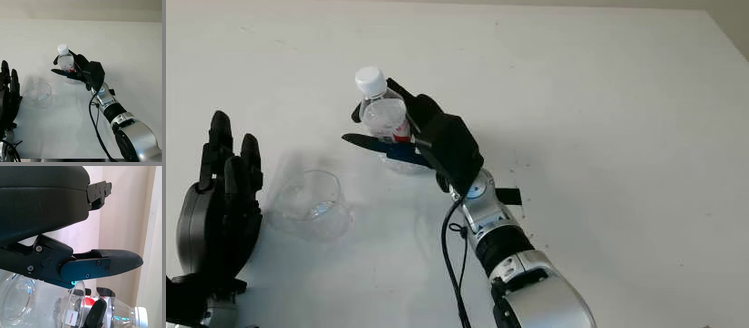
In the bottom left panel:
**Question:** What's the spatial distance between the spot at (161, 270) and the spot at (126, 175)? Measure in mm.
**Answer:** 442 mm

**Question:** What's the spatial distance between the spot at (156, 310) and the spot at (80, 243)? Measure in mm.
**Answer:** 518 mm

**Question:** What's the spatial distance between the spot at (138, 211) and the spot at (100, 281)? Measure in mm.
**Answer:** 381 mm

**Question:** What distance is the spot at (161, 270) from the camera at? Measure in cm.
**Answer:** 59.6 cm

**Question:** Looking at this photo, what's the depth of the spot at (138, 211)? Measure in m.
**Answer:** 0.577 m

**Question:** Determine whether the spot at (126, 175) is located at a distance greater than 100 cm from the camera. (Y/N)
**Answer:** N

